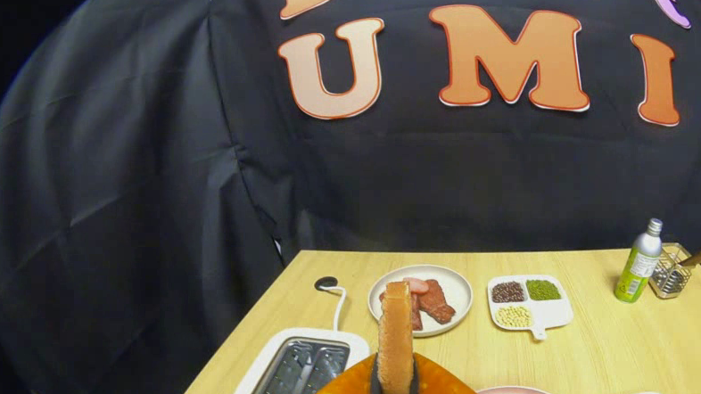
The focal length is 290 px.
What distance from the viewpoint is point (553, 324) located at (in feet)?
1.18

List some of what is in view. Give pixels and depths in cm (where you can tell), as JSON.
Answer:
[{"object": "wire basket", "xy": [673, 275]}, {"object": "white toaster", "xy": [290, 373], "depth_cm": 23.9}, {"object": "green bottle", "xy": [639, 263], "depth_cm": 31.5}, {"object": "wooden table", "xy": [619, 350], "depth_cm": 25.3}]

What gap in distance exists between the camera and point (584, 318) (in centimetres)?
35.7

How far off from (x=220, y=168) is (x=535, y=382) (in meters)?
0.96

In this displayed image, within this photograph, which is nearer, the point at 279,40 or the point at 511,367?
the point at 511,367

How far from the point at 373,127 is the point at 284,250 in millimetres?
586

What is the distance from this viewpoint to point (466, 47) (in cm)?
55.0

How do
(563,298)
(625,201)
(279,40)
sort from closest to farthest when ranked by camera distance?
(563,298)
(625,201)
(279,40)

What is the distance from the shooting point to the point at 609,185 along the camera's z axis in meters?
0.52

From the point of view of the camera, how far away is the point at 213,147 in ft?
2.69

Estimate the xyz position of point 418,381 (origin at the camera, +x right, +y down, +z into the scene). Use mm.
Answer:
(25, 85, 93)

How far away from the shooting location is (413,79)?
25.22 inches

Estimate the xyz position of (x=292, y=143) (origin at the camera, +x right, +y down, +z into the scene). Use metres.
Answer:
(-0.179, -0.193, 0.880)

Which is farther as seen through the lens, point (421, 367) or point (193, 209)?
point (193, 209)

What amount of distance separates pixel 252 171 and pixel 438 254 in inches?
24.90

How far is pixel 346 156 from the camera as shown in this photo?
2.655 feet

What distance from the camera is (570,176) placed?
56.8 centimetres

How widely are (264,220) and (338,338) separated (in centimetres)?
76.2
